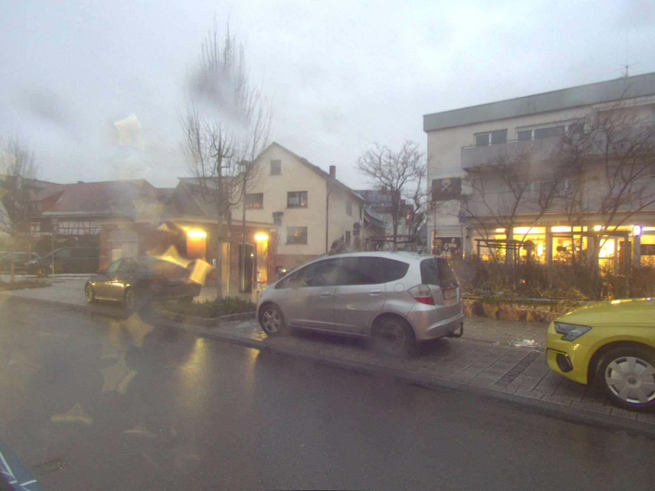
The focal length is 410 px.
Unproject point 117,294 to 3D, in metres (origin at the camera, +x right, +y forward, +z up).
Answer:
(-5.78, 11.14, -1.32)

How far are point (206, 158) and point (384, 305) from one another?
20.9ft

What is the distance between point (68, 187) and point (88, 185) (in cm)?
374

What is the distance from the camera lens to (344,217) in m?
35.2

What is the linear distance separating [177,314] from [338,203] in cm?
2515

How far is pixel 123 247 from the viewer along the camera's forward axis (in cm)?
1960

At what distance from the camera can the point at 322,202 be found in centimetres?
3041

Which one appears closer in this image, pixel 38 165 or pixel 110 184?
pixel 38 165

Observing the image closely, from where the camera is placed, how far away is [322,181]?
30.5 meters

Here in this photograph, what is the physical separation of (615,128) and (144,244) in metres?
17.2

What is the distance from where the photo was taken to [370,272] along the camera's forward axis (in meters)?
7.31

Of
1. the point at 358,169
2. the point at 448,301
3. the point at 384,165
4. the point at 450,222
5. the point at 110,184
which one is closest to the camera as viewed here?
the point at 448,301

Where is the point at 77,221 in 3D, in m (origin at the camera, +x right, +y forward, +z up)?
(-30.20, 48.75, 2.88)

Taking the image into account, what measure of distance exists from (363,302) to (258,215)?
2698 centimetres

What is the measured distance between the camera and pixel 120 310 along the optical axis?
35.9ft

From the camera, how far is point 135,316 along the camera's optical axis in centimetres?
1012

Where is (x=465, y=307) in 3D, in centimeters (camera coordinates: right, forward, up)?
(220, 654, -95)

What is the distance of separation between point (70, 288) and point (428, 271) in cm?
1747

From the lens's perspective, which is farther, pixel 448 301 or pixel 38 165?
pixel 38 165

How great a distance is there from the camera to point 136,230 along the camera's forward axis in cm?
1898

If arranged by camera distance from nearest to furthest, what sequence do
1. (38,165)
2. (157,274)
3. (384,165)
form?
(157,274) < (384,165) < (38,165)

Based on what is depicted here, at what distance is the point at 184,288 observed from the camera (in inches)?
419
